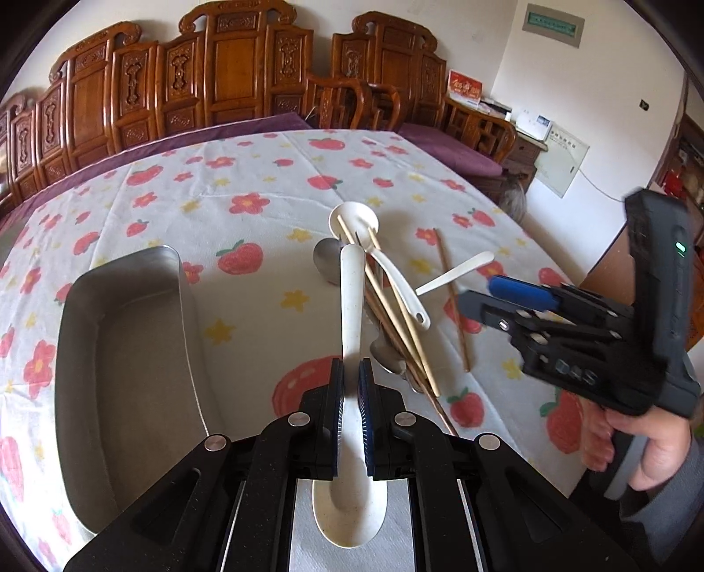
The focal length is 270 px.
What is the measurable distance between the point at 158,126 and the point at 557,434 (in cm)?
145.1

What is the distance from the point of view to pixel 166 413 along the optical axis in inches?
5.99

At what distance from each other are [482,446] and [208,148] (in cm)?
61.5

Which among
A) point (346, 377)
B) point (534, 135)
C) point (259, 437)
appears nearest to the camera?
point (259, 437)

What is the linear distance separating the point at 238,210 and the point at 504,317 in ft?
1.04

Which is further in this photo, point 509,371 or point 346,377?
point 509,371

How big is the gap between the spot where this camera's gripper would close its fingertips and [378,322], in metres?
0.11

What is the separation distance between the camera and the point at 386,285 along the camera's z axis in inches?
10.62

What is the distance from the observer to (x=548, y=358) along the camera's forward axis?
99mm

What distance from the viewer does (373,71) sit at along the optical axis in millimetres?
993

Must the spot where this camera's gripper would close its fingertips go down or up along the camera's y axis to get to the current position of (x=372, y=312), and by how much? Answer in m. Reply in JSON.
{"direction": "up", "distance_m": 0.023}

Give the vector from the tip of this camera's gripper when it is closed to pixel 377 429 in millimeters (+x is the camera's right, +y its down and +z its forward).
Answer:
(8, 6, -53)

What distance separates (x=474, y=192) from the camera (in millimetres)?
479

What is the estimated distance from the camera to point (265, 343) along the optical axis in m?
0.21

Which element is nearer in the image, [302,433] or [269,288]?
[302,433]

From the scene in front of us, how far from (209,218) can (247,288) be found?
0.449 ft

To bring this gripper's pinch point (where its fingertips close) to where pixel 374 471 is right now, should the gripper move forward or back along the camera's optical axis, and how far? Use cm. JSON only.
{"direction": "back", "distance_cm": 6.5}

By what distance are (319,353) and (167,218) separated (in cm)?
27.6

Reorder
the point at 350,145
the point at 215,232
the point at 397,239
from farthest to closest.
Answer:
the point at 350,145 → the point at 397,239 → the point at 215,232

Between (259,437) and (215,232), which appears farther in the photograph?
(215,232)

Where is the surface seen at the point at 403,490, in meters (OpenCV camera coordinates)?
(0.036, 0.133, 0.151)

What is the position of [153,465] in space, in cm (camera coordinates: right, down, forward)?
(-14.0, 11.7, 12.5)

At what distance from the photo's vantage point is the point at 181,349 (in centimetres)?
18.6

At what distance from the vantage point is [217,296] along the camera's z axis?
227 millimetres

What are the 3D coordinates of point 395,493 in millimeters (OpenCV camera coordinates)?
(30, 133, 150)

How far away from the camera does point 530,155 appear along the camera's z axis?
1215mm

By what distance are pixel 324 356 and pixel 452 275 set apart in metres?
0.14
